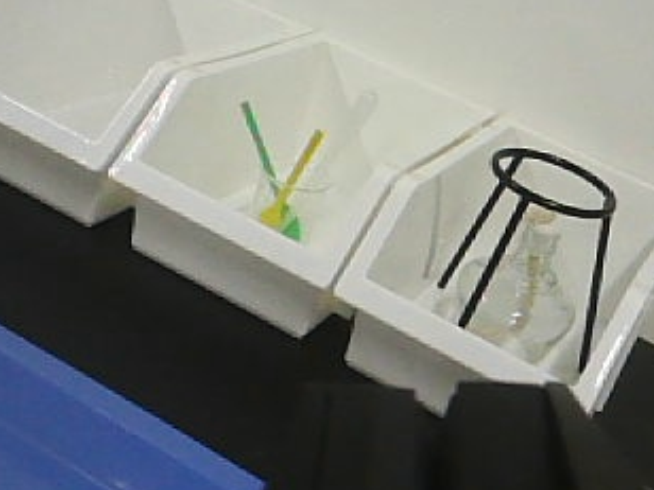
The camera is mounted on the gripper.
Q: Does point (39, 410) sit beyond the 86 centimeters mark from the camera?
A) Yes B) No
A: B)
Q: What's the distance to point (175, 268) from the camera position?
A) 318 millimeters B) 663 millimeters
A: B)
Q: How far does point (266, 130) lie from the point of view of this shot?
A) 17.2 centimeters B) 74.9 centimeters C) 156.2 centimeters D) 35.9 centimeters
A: B)
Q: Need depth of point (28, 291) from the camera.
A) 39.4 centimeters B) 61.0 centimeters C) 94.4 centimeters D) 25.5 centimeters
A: B)
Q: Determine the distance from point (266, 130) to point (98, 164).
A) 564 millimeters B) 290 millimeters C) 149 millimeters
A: C)
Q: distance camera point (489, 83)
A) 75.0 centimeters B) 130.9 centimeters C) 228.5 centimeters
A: A)
